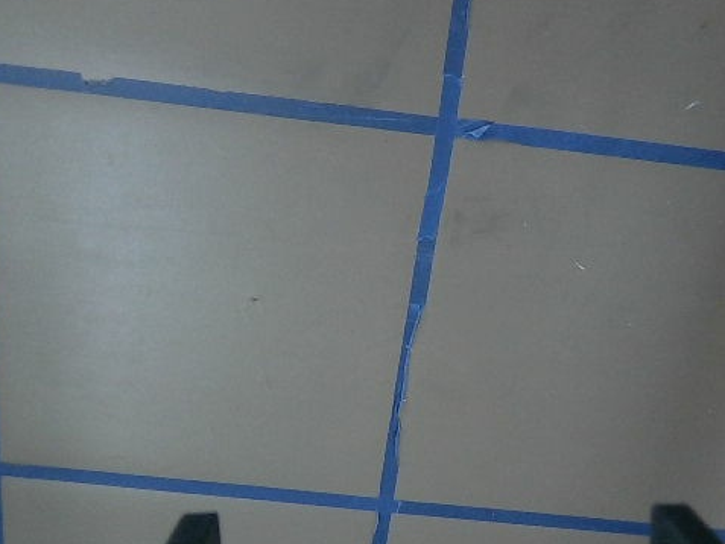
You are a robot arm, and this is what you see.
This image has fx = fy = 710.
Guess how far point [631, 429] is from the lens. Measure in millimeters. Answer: Around 426 mm.
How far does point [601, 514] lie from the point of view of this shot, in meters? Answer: Estimated at 0.446 m.
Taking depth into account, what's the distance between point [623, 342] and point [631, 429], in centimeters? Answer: Looks like 5.9 cm.
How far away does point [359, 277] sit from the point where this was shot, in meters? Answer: Estimated at 0.396 m.
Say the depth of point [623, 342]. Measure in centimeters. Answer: It's 40.8 cm away.
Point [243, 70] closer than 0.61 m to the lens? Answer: Yep.
